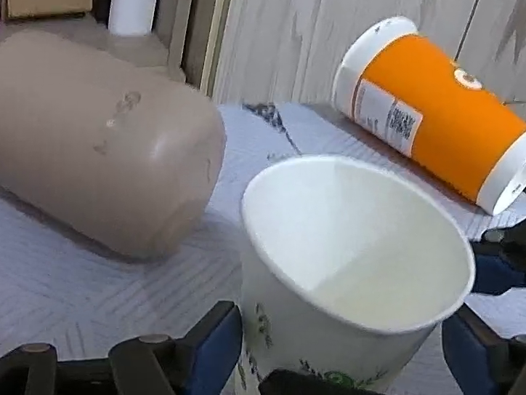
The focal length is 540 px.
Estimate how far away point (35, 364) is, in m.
0.082
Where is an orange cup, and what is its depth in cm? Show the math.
Position in the image: (396, 84)
Edge pixels: (409, 157), (470, 73)
Size in pixels = √((470 − 409)² + (157 − 73)²) = 104 px
Physical size ≈ 6.8 cm
Distance from the camera = focal length × physical size ÷ size in pixels = 540 × 6.8 ÷ 104 = 35.3 cm
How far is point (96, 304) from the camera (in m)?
0.198
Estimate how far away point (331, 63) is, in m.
0.692
